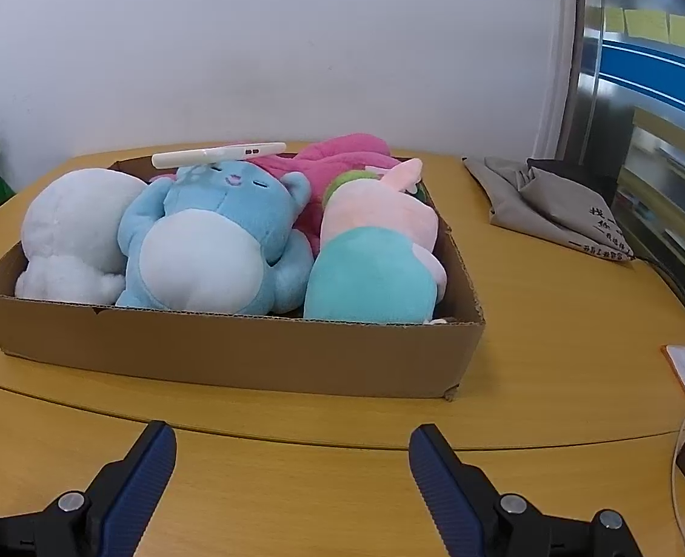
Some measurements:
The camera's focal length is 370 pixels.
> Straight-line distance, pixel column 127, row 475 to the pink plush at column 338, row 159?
36.9 centimeters
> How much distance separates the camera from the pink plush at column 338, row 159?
39.1 centimeters
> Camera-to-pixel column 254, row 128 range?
87.3 centimeters
